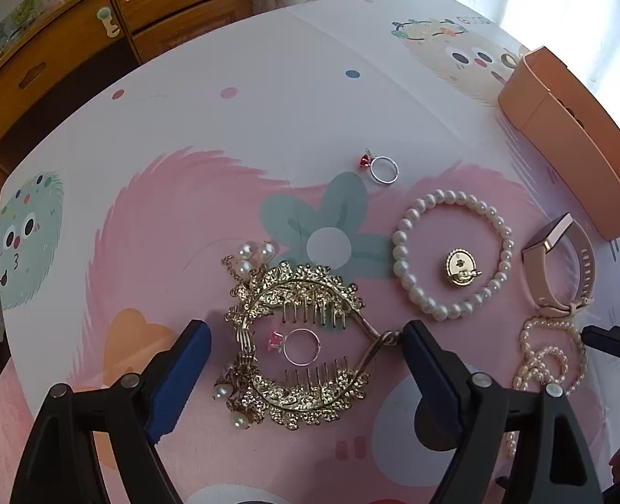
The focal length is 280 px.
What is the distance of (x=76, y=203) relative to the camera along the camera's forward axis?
5.58 inches

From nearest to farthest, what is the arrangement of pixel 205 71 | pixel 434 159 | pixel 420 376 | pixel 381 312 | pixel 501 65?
pixel 420 376 < pixel 381 312 < pixel 434 159 < pixel 205 71 < pixel 501 65

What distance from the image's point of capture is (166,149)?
153 millimetres

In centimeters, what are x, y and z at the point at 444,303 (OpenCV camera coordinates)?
(6.7, 2.6, 12.6)

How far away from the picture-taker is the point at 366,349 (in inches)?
4.71

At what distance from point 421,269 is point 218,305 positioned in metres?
0.10

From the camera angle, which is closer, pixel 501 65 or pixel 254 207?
pixel 254 207

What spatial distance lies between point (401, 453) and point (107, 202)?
21.7 centimetres

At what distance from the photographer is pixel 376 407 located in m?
0.11

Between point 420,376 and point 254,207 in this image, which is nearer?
point 420,376

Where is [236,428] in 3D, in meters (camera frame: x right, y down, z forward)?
(-0.033, 0.081, 0.107)

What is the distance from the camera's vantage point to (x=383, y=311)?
125 mm

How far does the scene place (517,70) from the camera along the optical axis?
0.14 metres

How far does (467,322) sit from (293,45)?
23.8cm

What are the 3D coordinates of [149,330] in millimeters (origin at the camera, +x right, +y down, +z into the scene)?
(-80, 40, 120)

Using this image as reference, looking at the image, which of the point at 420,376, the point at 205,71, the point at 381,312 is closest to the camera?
the point at 420,376

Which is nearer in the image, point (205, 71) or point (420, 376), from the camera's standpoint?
point (420, 376)

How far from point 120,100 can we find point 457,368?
0.28 metres

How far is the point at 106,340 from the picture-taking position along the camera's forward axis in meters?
0.12

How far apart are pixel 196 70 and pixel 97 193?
12.6cm

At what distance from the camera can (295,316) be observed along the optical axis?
0.406 ft

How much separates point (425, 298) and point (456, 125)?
0.13 meters

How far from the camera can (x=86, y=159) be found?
0.15 m
